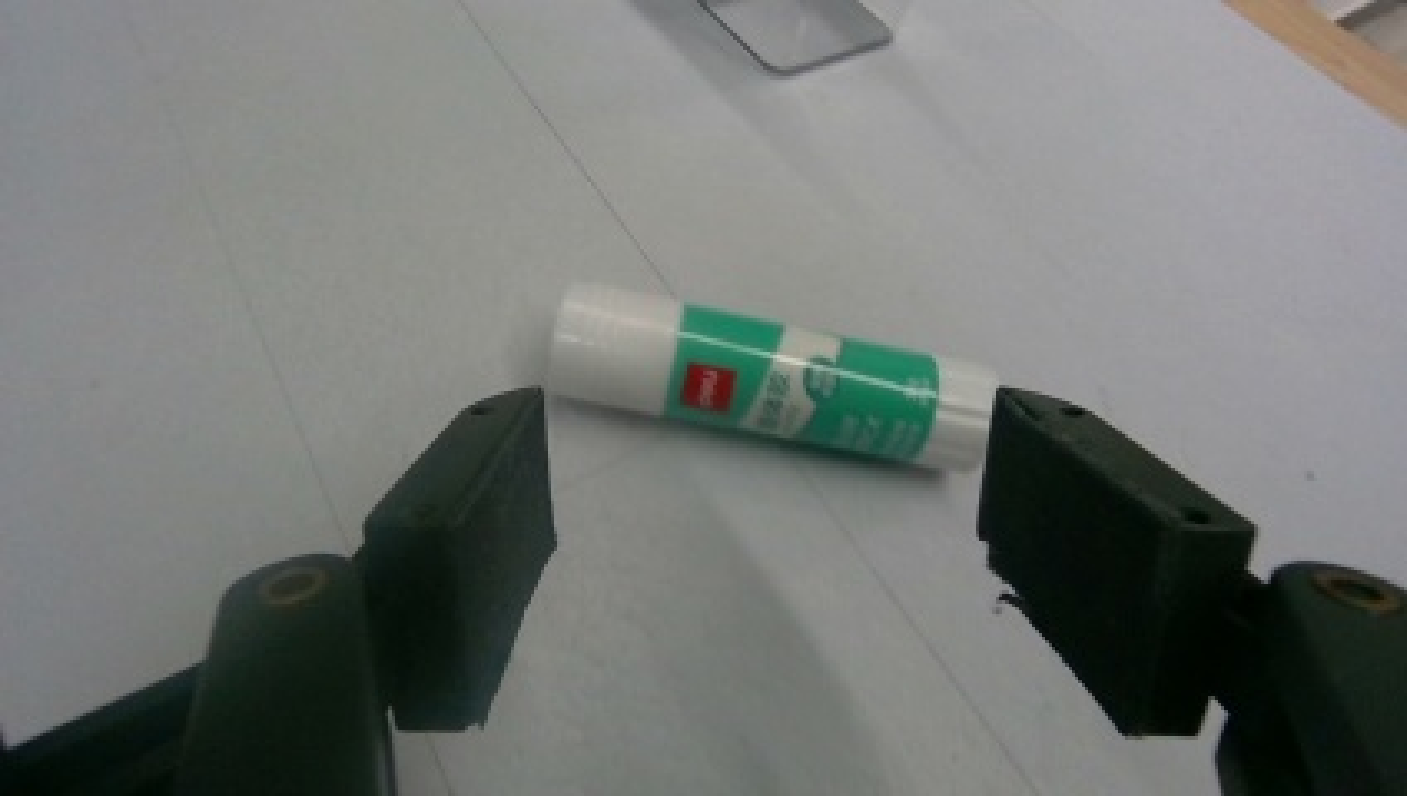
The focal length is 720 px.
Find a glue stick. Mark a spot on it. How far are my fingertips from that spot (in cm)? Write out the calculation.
Where the fingertips would meet: at (758, 452), depth ≈ 11.2 cm
Glue stick: at (691, 363), depth ≈ 15.0 cm
Forward = object depth - fingertip depth = 15.0 - 11.2 = 3.8 cm
Right of the fingertips ≈ -1.1 cm
Down from the fingertips ≈ -1.6 cm
Total distance = sqrt(forward^2 + right^2 + down^2) = sqrt(3.8^2 + (-1.1)^2 + (-1.6)^2) = 4.3 cm
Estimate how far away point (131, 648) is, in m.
0.13
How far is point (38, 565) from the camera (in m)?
0.13
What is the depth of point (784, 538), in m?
0.16
